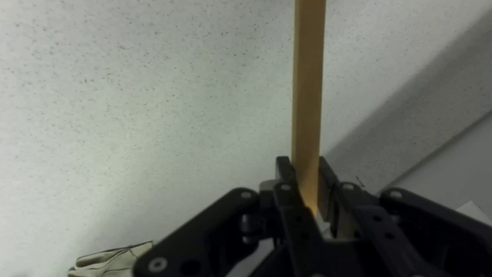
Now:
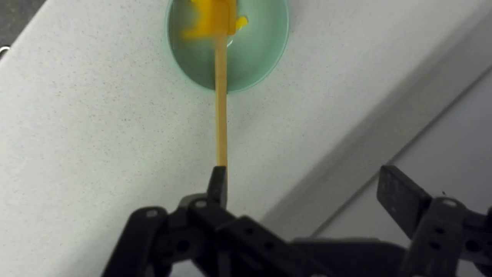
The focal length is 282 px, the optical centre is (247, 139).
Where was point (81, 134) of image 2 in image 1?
[21, 117]
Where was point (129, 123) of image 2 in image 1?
[93, 90]
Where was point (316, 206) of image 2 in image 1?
[382, 159]
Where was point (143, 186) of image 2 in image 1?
[146, 163]
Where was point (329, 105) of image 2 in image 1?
[422, 12]
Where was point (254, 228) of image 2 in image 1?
on the gripper
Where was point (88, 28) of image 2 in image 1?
out of view
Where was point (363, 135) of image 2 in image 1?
[465, 54]
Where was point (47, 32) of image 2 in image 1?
out of view
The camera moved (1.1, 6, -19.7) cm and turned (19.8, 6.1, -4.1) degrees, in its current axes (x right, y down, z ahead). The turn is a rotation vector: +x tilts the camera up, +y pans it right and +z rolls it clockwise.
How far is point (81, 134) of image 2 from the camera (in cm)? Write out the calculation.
In image 1: (21, 117)
Lens distortion: small
Without the rotation = (21, 117) rotated by (-19.8, -6.1, 4.1) degrees = (-41, 199)
Parallax in x = -41 - 81 = -122 px
Pixels from centre = -41 - 247 = -288 px
Depth = (focal length * move right - pixels from centre * move ahead) / parallax = (282 * 1.1 - (-288) * (-19.7)) / (-122) = (310.2 - 5673.6) / (-122) = -5363.4 / (-122) = 44.0 cm
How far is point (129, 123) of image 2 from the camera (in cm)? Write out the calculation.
In image 1: (93, 90)
Lens distortion: small
Without the rotation = (93, 90) rotated by (-19.8, -6.1, 4.1) degrees = (53, 176)
Parallax in x = 53 - 129 = -76 px
Pixels from centre = 53 - 247 = -194 px
Depth = (focal length * move right - pixels from centre * move ahead) / parallax = (282 * 1.1 - (-194) * (-19.7)) / (-76) = (310.2 - 3821.8) / (-76) = -3511.6 / (-76) = 46.2 cm
